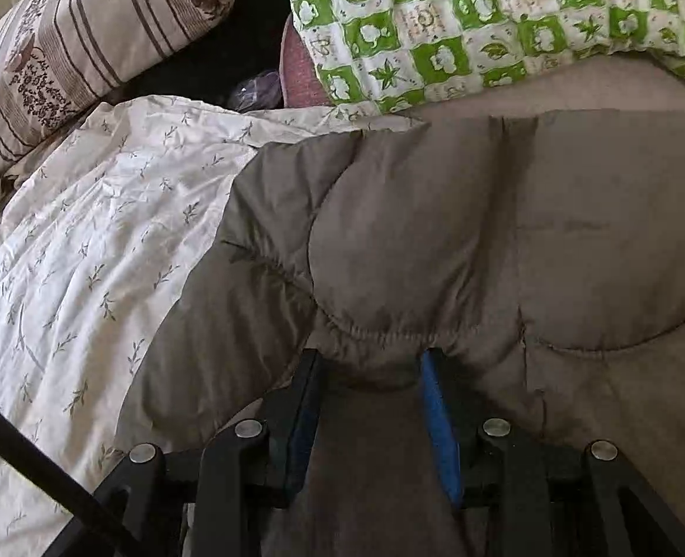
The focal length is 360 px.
### distance camera the spot at pixel <391, 108>
Use mm. Answer in JSON.
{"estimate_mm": 300}

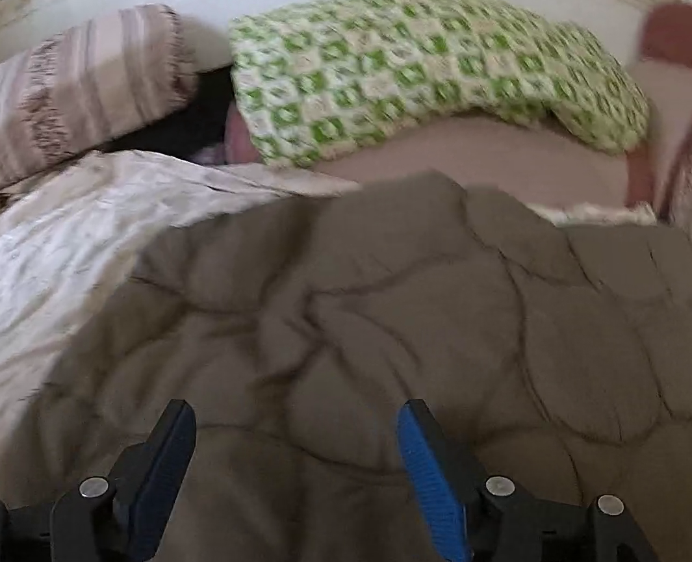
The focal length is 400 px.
### distance camera the spot at pixel <251, 538>
Use mm. Answer in JSON.
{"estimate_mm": 112}

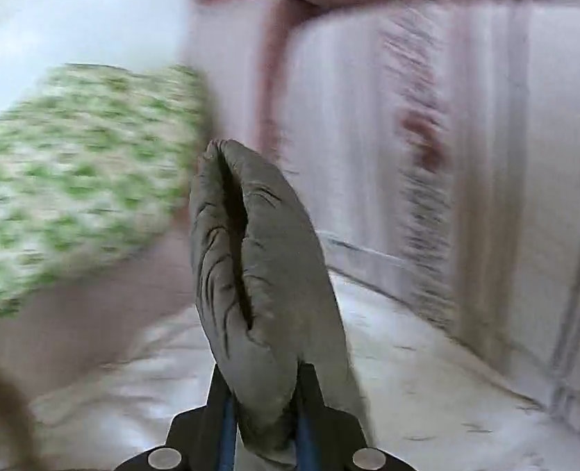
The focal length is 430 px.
### distance camera the spot at pixel <541, 48>
Use mm. Answer in JSON.
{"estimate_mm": 205}

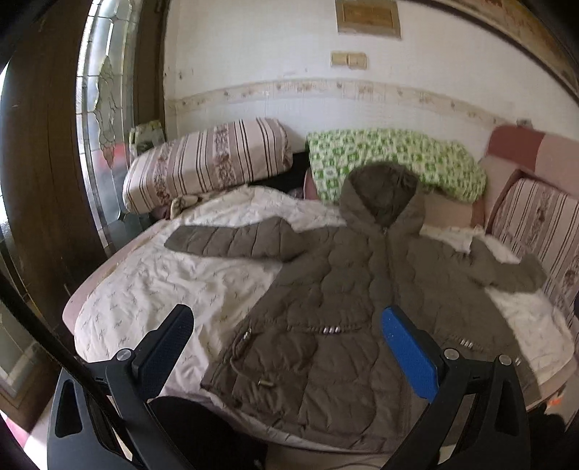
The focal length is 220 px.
### distance camera the spot at pixel <240, 351>
Use mm. Answer in JSON.
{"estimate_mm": 281}

